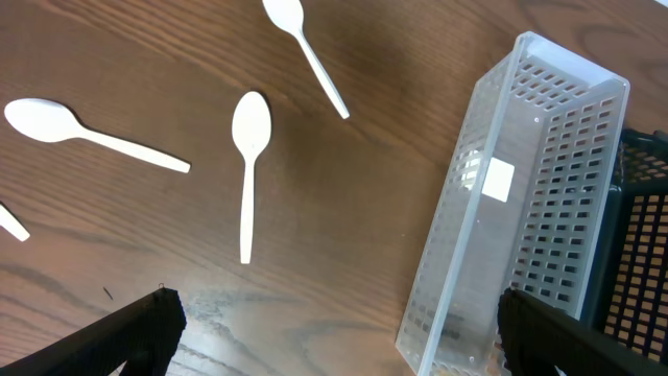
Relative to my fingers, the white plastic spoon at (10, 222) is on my left.
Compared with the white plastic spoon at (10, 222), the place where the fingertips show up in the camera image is lower.
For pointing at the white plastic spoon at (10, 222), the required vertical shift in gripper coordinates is down.
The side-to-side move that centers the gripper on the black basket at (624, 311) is 31 centimeters to the right.
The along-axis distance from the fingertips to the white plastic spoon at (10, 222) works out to 18 centimeters.
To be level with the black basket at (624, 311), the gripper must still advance 20 centimeters.
